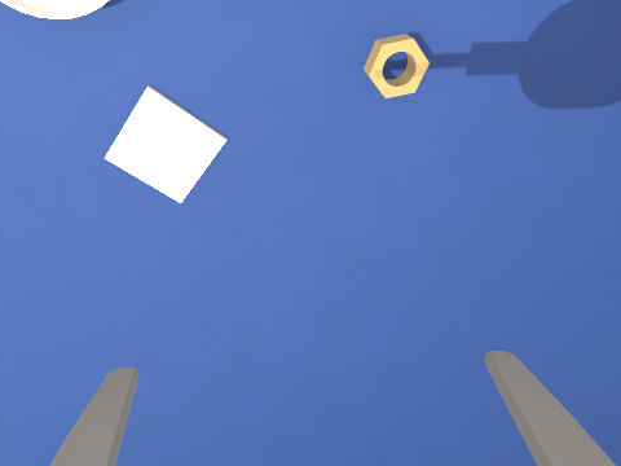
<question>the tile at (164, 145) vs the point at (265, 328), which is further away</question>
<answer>point at (265, 328)</answer>
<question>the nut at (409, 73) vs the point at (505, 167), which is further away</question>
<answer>point at (505, 167)</answer>
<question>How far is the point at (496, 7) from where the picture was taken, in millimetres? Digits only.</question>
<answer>341</answer>
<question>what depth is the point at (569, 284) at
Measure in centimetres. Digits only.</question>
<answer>49.9</answer>
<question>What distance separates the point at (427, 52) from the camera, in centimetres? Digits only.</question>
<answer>35.2</answer>
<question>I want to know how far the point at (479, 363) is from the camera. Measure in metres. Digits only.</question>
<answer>0.552</answer>
